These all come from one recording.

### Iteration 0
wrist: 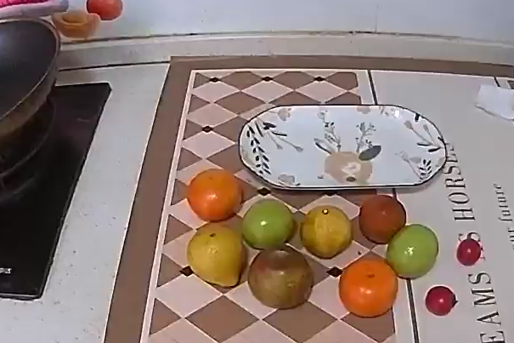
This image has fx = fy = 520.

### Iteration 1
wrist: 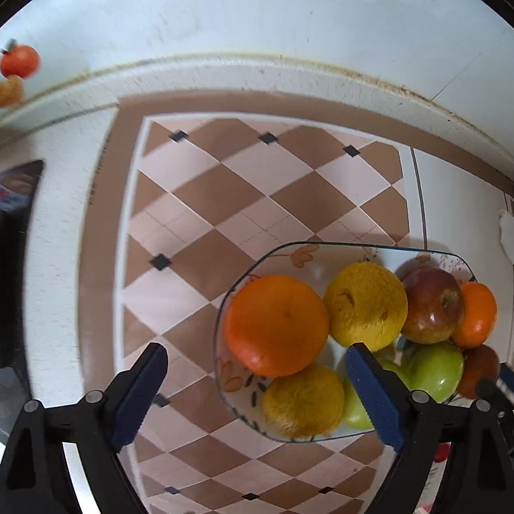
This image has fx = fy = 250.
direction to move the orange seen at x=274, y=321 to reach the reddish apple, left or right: right
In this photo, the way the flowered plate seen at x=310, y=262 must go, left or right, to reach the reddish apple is right.
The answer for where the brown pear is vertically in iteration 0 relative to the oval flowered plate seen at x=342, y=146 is down.
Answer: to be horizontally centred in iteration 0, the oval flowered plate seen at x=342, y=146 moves left.
